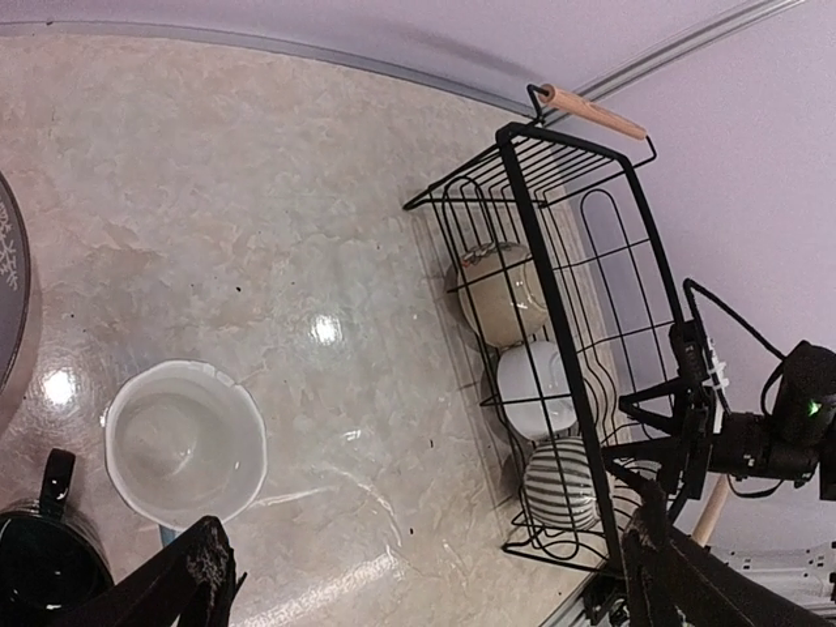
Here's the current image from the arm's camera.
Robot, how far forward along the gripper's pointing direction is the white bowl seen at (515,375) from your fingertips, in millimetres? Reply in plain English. The white bowl seen at (515,375) lies ahead of the gripper tips, along the gripper axis, by 315 mm.
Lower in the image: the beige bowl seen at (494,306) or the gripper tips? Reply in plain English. The gripper tips are lower in the image.
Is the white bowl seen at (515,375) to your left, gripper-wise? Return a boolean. false
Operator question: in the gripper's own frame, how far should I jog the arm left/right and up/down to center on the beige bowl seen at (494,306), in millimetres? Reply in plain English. The in-plane displacement from the gripper axis to the beige bowl seen at (494,306) amounts to 73 mm right and 100 mm down.
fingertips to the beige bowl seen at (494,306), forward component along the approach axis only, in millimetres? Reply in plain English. Counting only the direction the gripper points, the beige bowl seen at (494,306) is ahead of the jaw tips by 337 mm.
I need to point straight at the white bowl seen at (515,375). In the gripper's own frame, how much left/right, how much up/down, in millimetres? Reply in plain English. In the gripper frame, pointing the fingers straight at the white bowl seen at (515,375) calls for a shift of 96 mm right and 165 mm down.
